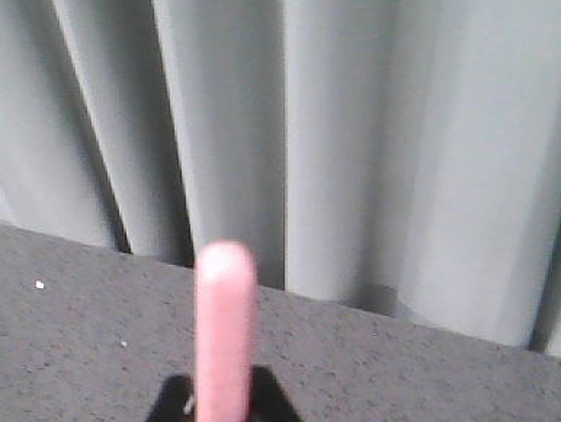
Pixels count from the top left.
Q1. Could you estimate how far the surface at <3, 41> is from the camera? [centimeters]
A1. 51.0 centimeters

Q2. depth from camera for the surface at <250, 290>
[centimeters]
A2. 8.8 centimeters

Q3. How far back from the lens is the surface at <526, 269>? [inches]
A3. 19.6 inches

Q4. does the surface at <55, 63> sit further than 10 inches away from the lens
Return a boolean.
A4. true

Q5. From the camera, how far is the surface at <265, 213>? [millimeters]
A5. 595 millimeters

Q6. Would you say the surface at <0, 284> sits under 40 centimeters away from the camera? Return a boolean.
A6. false

